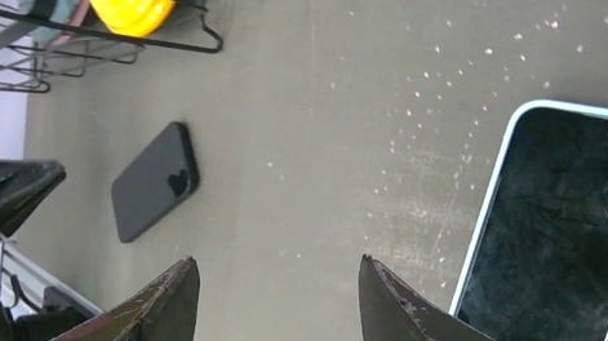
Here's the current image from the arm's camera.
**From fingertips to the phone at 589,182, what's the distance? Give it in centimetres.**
15.5 centimeters.

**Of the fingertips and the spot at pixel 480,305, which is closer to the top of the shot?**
The fingertips.

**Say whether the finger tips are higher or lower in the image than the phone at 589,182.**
Lower.

